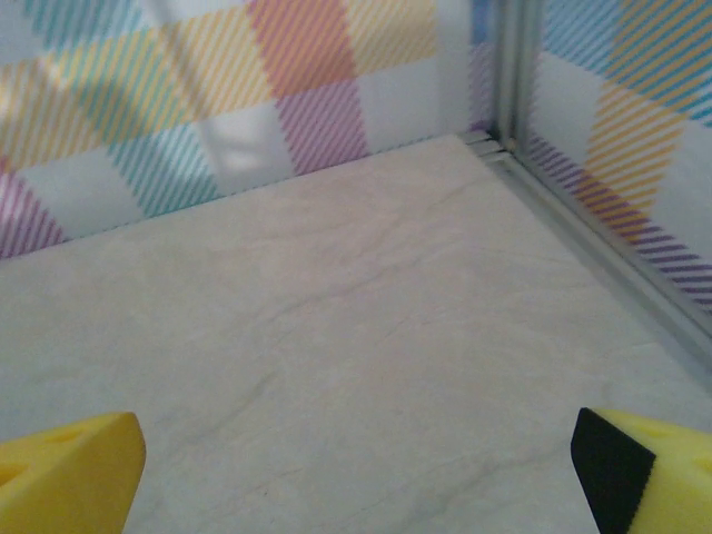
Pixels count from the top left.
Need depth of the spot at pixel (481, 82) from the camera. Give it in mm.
488mm.
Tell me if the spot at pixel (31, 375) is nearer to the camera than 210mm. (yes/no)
No.
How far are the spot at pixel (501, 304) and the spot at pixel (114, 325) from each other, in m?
0.305m.
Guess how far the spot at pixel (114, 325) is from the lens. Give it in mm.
357mm.
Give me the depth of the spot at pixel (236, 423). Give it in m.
0.275m.
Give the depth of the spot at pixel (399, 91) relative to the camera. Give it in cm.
47.1cm.
